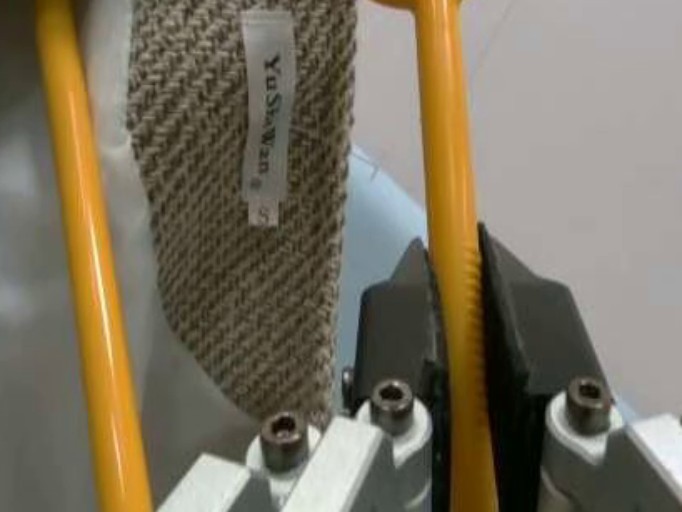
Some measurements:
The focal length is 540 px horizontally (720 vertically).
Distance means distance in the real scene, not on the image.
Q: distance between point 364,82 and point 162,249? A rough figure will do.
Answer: Around 64 cm
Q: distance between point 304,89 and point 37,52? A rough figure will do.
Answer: Around 8 cm
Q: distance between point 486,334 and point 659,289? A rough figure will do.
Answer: Around 60 cm
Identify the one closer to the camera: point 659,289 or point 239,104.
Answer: Point 239,104
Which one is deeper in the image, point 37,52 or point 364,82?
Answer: Point 364,82
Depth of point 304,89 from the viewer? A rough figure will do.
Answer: Around 16 cm
